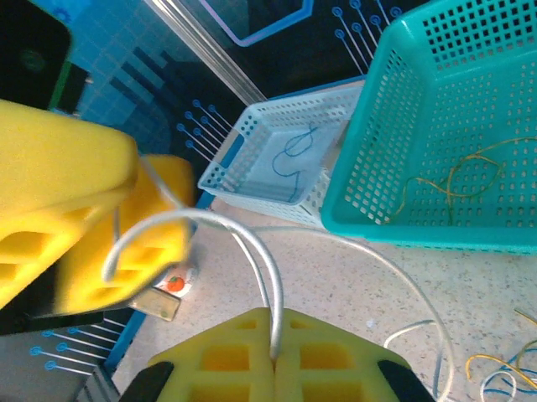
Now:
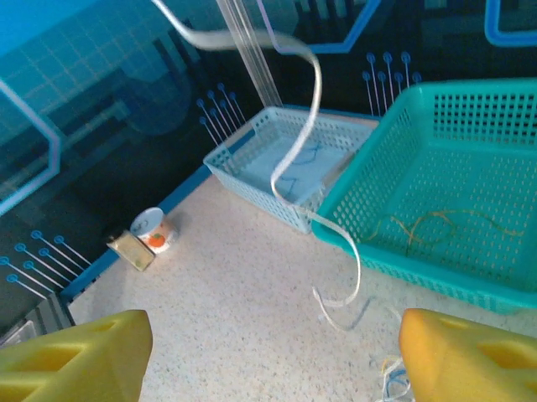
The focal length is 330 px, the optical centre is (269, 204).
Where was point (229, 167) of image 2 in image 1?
[228, 182]
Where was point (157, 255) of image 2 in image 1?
[182, 298]
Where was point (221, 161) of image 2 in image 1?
[217, 179]
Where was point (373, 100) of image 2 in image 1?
[357, 56]
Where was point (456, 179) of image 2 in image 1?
[482, 108]
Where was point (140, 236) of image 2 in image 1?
[157, 285]
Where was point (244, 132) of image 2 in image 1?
[232, 141]
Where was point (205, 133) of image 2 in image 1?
[197, 155]
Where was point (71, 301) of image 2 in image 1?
[115, 369]
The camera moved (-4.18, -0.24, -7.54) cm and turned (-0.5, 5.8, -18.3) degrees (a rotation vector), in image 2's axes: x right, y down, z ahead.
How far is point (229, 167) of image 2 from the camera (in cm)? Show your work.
Same point in image 1: (228, 182)
Lens distortion: small
Without the rotation = (228, 182) rotated by (0.5, -5.8, 18.3) degrees = (204, 161)
Parallax in x = 204 - 229 = -25 px
Pixels from centre = 204 - 269 = -65 px
Depth = (focal length · move right - pixels from centre · move ahead) / parallax = (330 · (-4.18) - (-65) · (-7.54)) / (-25) = (-1379.4 - 490.1) / (-25) = -1869.5 / (-25) = 74.8 cm
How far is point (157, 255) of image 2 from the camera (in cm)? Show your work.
Same point in image 1: (182, 298)
Lens distortion: small
Without the rotation = (182, 298) rotated by (0.5, -5.8, 18.3) degrees = (120, 260)
Parallax in x = 120 - 157 = -37 px
Pixels from centre = 120 - 269 = -149 px
Depth = (focal length · move right - pixels from centre · move ahead) / parallax = (330 · (-4.18) - (-149) · (-7.54)) / (-37) = (-1379.4 - 1123.46) / (-37) = -2502.86 / (-37) = 67.6 cm
